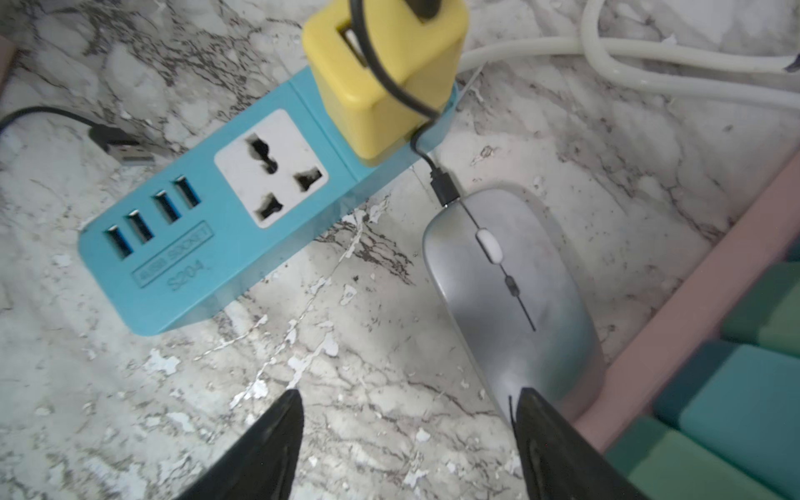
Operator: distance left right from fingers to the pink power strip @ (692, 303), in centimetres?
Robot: Right 14 cm.
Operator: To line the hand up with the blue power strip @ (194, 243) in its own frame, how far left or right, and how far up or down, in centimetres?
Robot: Left 8 cm and up 4 cm.
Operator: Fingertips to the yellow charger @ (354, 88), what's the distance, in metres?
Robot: 0.09 m.
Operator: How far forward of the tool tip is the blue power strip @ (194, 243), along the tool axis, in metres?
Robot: 0.03 m.
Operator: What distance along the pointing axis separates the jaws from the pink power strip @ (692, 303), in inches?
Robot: 2 in.
